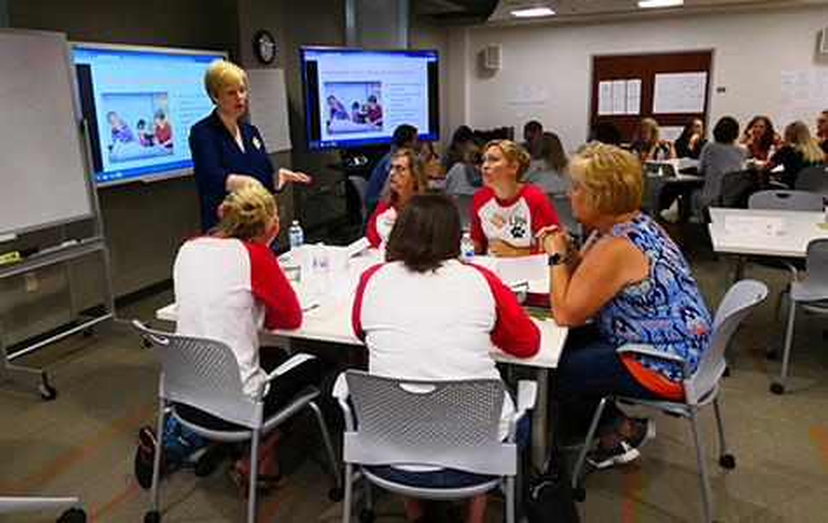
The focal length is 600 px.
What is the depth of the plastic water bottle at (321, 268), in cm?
252.3
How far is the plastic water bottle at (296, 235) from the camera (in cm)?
304.1
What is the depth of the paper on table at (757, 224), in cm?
345.9
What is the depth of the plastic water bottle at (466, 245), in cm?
283.2
